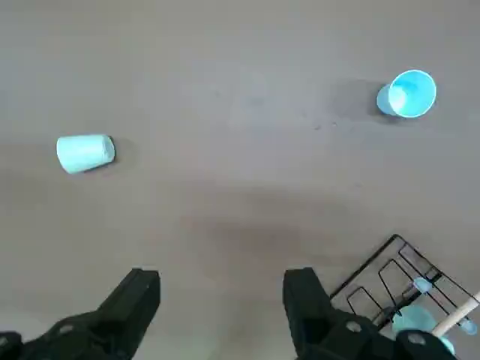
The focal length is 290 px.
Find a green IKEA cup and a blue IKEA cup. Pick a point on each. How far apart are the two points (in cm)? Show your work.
Green IKEA cup: at (85, 152), depth ≈ 55.1 cm
Blue IKEA cup: at (406, 94), depth ≈ 53.1 cm
Difference in the image plane ≈ 61.4 cm
Depth difference = 55.1 - 53.1 = 2.0 cm
Straight-line distance = √(difference in the image plane² + depth difference²) = √(61.4² + 2.0²) = 61.4 cm
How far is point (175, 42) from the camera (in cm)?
56.4
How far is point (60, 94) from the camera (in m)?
0.59
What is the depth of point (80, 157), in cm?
55.3
